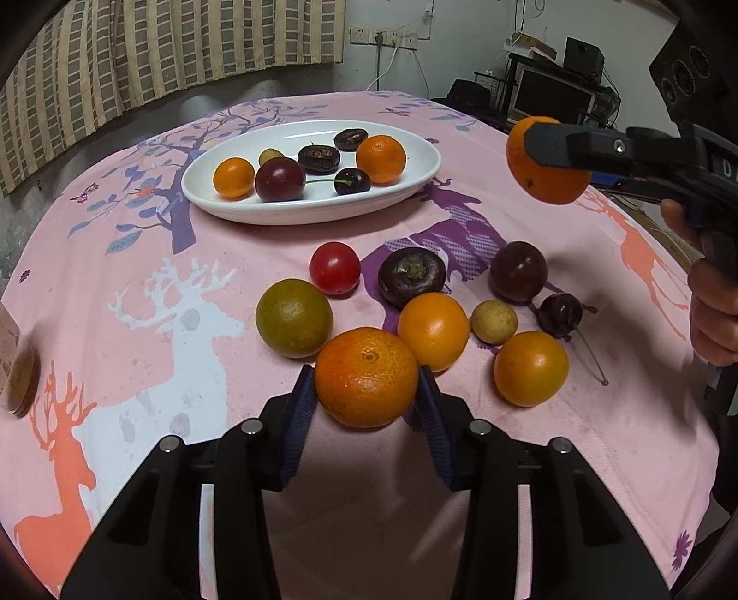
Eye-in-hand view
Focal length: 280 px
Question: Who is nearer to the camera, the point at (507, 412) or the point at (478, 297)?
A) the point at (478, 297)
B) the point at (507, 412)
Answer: B

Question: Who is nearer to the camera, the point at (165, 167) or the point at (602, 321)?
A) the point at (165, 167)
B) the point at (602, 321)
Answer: B

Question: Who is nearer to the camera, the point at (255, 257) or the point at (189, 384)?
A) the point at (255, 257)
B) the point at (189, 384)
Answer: B

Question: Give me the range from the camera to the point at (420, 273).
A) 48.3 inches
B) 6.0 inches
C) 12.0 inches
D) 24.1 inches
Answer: B

